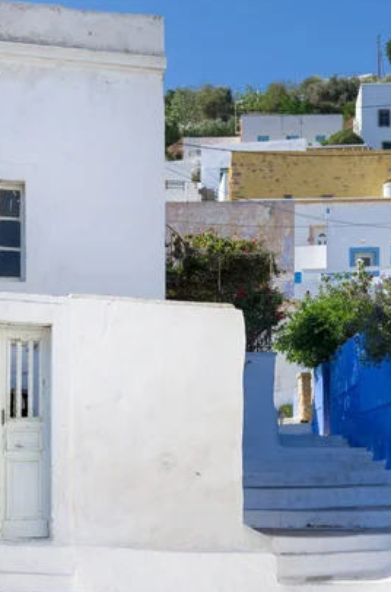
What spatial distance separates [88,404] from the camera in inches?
484

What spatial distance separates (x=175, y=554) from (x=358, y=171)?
1324 inches

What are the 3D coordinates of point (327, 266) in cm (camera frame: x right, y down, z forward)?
(345, -76, 3433)

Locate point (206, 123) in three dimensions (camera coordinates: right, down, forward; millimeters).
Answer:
(583, -9138, 69888)

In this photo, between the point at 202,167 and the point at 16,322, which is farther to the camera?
the point at 202,167

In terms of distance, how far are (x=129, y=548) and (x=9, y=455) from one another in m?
1.43

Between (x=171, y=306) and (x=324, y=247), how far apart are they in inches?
884

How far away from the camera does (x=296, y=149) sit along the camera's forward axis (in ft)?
159

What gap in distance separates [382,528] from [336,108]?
57.5 m

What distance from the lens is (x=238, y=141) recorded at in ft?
200

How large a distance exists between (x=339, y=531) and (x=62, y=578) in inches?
175

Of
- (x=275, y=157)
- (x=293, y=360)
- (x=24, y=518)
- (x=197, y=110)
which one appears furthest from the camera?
(x=197, y=110)

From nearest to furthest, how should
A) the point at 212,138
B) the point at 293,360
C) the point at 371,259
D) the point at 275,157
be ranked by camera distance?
the point at 293,360, the point at 371,259, the point at 275,157, the point at 212,138

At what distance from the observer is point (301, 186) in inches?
1702

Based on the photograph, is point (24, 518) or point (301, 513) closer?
point (24, 518)

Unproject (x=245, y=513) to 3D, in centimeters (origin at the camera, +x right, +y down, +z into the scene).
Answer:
(60, 259, 1561)

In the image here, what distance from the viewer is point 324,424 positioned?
24445 millimetres

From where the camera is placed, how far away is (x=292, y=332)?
922 inches

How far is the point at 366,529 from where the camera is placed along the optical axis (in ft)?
49.2

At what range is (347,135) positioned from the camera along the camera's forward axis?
60.7m

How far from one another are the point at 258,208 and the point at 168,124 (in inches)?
1112

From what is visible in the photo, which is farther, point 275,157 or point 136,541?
point 275,157

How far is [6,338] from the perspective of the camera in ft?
40.7
